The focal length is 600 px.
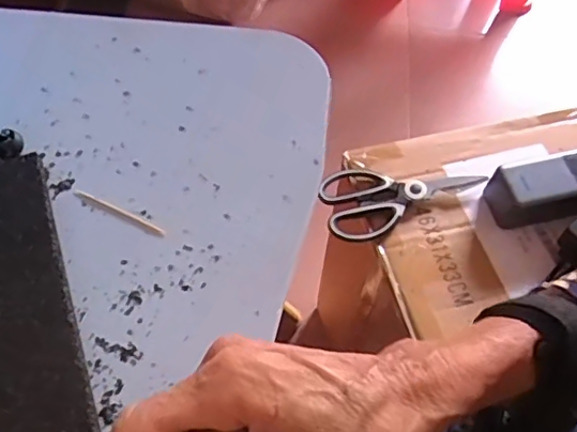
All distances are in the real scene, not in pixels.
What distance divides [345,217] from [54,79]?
13.04 inches

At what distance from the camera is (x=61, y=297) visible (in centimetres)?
31.2

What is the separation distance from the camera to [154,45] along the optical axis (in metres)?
0.412

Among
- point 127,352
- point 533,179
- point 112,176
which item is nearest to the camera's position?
point 127,352

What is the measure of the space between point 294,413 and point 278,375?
1.5cm

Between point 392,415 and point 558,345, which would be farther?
point 558,345

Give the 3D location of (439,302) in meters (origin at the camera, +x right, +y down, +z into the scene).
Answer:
(0.150, 0.086, 0.592)

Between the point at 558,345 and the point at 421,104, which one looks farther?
the point at 421,104

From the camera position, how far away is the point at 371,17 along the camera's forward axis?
1.639 metres

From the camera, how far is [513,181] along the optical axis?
623 millimetres

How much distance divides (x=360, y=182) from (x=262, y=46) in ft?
0.933

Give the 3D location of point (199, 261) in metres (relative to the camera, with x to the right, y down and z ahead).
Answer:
(-0.050, 0.025, 0.334)

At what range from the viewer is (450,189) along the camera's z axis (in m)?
0.660

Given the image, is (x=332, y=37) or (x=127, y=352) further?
(x=332, y=37)

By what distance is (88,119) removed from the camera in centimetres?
38.1

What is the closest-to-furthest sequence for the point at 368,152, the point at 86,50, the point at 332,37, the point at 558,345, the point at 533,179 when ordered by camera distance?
the point at 558,345, the point at 86,50, the point at 533,179, the point at 368,152, the point at 332,37

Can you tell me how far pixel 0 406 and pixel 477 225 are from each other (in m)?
0.505

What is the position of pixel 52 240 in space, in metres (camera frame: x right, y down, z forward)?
(-0.130, 0.013, 0.328)

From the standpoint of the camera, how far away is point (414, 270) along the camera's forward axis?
2.005 feet

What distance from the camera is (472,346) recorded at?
0.248m

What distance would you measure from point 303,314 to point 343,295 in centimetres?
9.5

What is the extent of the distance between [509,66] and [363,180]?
4.600 ft

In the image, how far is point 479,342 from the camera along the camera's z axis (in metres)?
0.250
